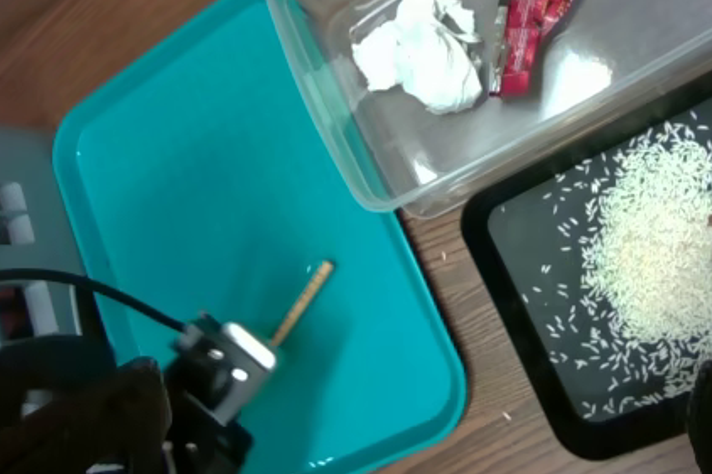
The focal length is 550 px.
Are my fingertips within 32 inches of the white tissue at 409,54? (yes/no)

yes

